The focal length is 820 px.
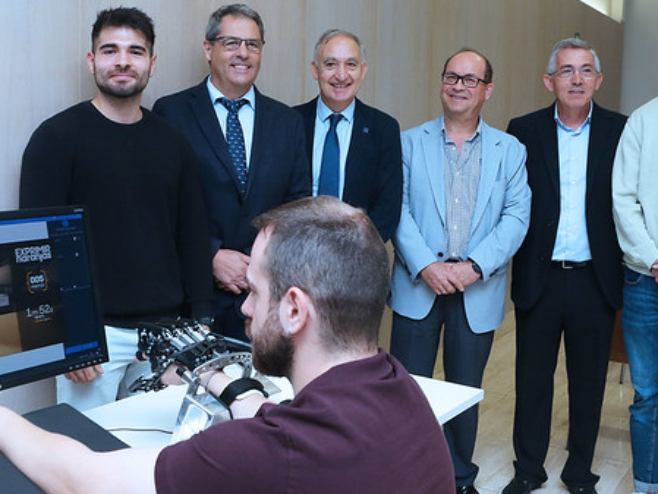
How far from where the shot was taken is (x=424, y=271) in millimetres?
3066

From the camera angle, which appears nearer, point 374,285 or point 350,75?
point 374,285

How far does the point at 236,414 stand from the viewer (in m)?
1.60

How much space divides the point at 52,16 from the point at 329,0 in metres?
1.62

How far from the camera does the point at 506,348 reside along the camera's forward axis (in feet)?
18.5

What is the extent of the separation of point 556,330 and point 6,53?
2.21 metres

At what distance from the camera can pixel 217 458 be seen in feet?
3.54

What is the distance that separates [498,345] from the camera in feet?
18.8

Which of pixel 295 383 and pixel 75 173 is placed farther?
pixel 75 173

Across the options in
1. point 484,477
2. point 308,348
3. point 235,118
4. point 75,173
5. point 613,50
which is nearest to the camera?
point 308,348

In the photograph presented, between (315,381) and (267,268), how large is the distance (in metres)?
0.21

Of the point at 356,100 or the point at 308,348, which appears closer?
the point at 308,348

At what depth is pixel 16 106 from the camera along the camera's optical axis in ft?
8.32

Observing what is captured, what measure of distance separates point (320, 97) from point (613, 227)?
123cm

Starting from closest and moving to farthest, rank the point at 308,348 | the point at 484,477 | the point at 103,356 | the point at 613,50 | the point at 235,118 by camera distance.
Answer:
the point at 308,348 < the point at 103,356 < the point at 235,118 < the point at 484,477 < the point at 613,50

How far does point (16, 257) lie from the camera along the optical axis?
1.63 metres

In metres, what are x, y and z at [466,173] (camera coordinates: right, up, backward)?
(0.53, 0.28, -3.12)

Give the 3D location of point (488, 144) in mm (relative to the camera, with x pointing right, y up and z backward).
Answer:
(612, 394, -3134)

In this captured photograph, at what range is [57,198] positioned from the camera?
2338 mm

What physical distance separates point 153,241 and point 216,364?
0.86 metres

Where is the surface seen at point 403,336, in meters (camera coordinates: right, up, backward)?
(0.29, -0.35, -3.21)

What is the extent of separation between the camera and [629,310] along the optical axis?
306 centimetres

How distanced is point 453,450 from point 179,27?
1.93 metres
